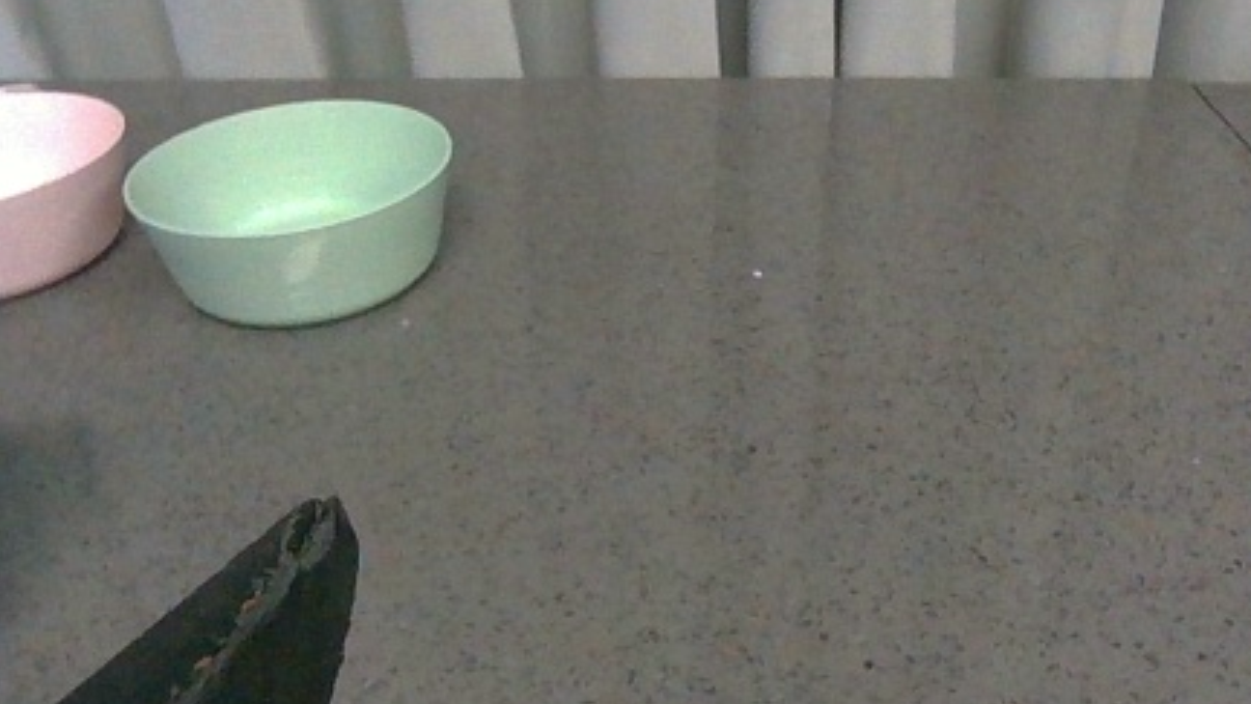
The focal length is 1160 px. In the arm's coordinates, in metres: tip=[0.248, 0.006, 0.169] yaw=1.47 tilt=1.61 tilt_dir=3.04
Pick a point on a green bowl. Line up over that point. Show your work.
Green bowl: pixel (340, 236)
Spot straight below the gripper: below the image
Gap right in the image ≈ -0.132 m
Gap up in the image ≈ 0.271 m
Image right, in the arm's axes = (cos(yaw), sin(yaw)) = (cos(1.47), sin(1.47)) = (0.101, 0.995)
Image up, in the arm's axes = (-sin(yaw), cos(yaw)) = (-0.995, 0.101)
Move = gap right × image right + gap up × image up = -0.132 × (0.101, 0.995) + 0.271 × (-0.995, 0.101) = (-0.283, -0.104) m
Goal = tip + move = (0.248, 0.006) + (-0.283, -0.104) = (-0.035, -0.098) m
Distance to move = √((-0.283)² + (-0.104)²) = 0.302 m
Lined up to begin with (within 0.02 m)? 0.302 ≥ 0.02, so no
